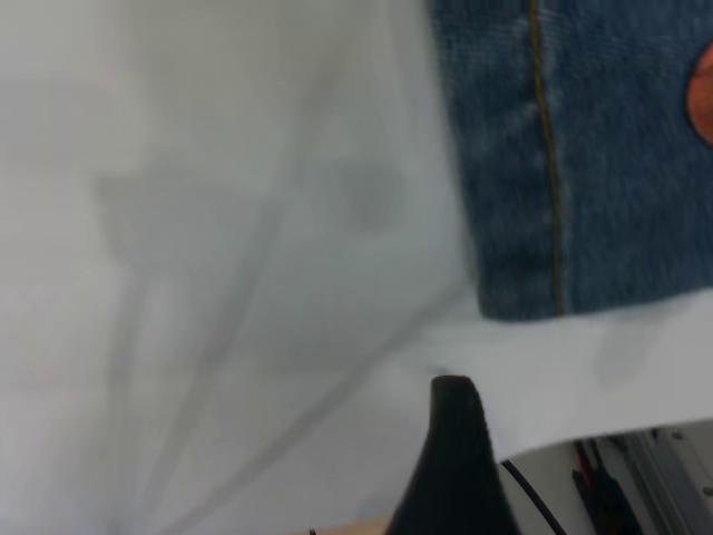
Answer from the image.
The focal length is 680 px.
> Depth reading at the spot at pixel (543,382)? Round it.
17 centimetres
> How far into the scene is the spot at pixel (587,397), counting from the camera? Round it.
18 centimetres
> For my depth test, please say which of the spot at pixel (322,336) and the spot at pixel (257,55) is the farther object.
the spot at pixel (322,336)
